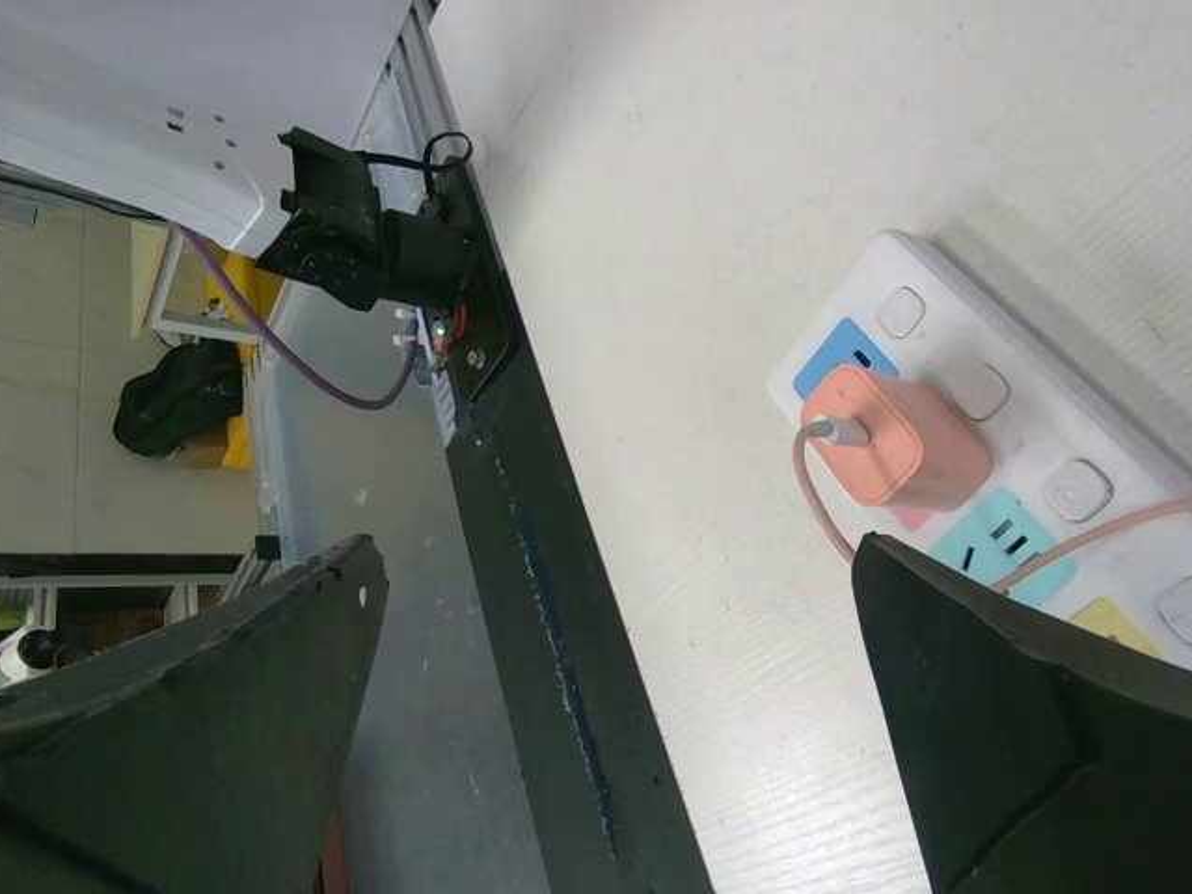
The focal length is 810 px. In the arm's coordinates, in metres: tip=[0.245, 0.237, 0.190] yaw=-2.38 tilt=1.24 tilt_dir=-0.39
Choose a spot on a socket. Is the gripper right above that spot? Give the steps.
Socket: pixel (997, 539)
Where the gripper would land: (984, 549)
Offset right in the picture ≈ 0.004 m
Offset up in the picture ≈ 0.003 m
Picture right, in the arm's axes = (cos(yaw), sin(yaw)) = (cos(-2.38), sin(-2.38)) = (-0.724, -0.690)
Picture up, in the arm's axes = (-sin(yaw), cos(yaw)) = (0.690, -0.724)
Move = offset right × picture right + offset up × picture up = 0.004 × (-0.724, -0.690) + 0.003 × (0.690, -0.724) = (-0.001, -0.005) m
Goal = tip + move = (0.245, 0.237) + (-0.001, -0.005) = (0.244, 0.232) m
Distance to move = √((-0.001)² + (-0.005)²) = 0.005 m
Lined up (within 0.02 m)? 0.005 < 0.02, so yes
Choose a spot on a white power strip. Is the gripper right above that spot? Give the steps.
White power strip: pixel (1183, 587)
Where the gripper would land: (984, 549)
Offset right in the picture ≈ 0.050 m
Offset up in the picture ≈ -0.011 m
Picture right, in the arm's axes = (cos(yaw), sin(yaw)) = (cos(-2.38), sin(-2.38)) = (-0.724, -0.690)
Picture up, in the arm's axes = (-sin(yaw), cos(yaw)) = (0.690, -0.724)
Move = offset right × picture right + offset up × picture up = 0.050 × (-0.724, -0.690) + (-0.011) × (0.690, -0.724) = (-0.044, -0.027) m
Goal = tip + move = (0.245, 0.237) + (-0.044, -0.027) = (0.201, 0.210) m
Distance to move = √((-0.044)² + (-0.027)²) = 0.052 m
Lined up (within 0.02 m)? 0.052 ≥ 0.02, so no
